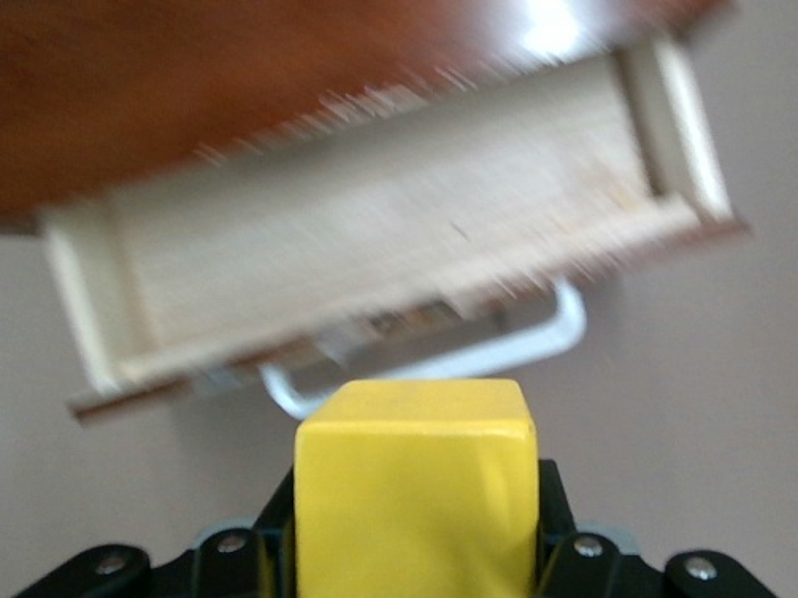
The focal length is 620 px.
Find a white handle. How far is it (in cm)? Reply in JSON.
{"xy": [549, 338], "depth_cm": 32.4}
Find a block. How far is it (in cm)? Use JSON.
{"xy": [414, 495], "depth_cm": 12.6}
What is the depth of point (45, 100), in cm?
26.3
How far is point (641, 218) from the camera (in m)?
0.315
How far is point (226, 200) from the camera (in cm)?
35.3
